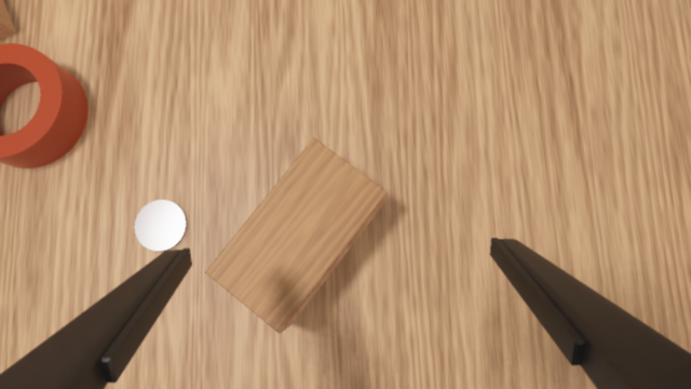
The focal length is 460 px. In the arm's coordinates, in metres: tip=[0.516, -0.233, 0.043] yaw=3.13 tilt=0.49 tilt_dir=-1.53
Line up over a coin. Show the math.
Coin: pixel (160, 225)
Going straight down, the gripper lands at: (347, 261)
Error right in the picture ≈ -0.079 m
Error up in the picture ≈ 0.018 m
Picture right, in the arm's axes = (cos(yaw), sin(yaw)) = (cos(3.13), sin(3.13)) = (-1.000, 0.012)
Picture up, in the arm's axes = (-sin(yaw), cos(yaw)) = (-0.012, -1.000)
Move = error right × picture right + error up × picture up = -0.079 × (-1.000, 0.012) + 0.018 × (-0.012, -1.000) = (0.079, -0.019) m
New position = tip + move = (0.516, -0.233) + (0.079, -0.019) = (0.595, -0.252) m
Distance to move = √(0.079² + (-0.019)²) = 0.081 m
Lined up before moving (within 0.02 m)? 0.081 ≥ 0.02, so no
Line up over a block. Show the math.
Block: pixel (297, 236)
Going straight down, the gripper lands at: (347, 261)
Error right in the picture ≈ -0.017 m
Error up in the picture ≈ 0.009 m
Picture right, in the arm's axes = (cos(yaw), sin(yaw)) = (cos(3.13), sin(3.13)) = (-1.000, 0.012)
Picture up, in the arm's axes = (-sin(yaw), cos(yaw)) = (-0.012, -1.000)
Move = error right × picture right + error up × picture up = -0.017 × (-1.000, 0.012) + 0.009 × (-0.012, -1.000) = (0.017, -0.009) m
New position = tip + move = (0.516, -0.233) + (0.017, -0.009) = (0.533, -0.242) m
Distance to move = √(0.017² + (-0.009)²) = 0.019 m
Lined up before moving (within 0.02 m)? 0.019 < 0.02, so yes
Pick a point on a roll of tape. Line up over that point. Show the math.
Roll of tape: pixel (52, 115)
Going straight down, the gripper lands at: (347, 261)
Error right in the picture ≈ -0.119 m
Error up in the picture ≈ 0.064 m
Picture right, in the arm's axes = (cos(yaw), sin(yaw)) = (cos(3.13), sin(3.13)) = (-1.000, 0.012)
Picture up, in the arm's axes = (-sin(yaw), cos(yaw)) = (-0.012, -1.000)
Move = error right × picture right + error up × picture up = -0.119 × (-1.000, 0.012) + 0.064 × (-0.012, -1.000) = (0.118, -0.065) m
New position = tip + move = (0.516, -0.233) + (0.118, -0.065) = (0.634, -0.298) m
Distance to move = √(0.118² + (-0.065)²) = 0.135 m
Lined up before moving (within 0.02 m)? 0.135 ≥ 0.02, so no
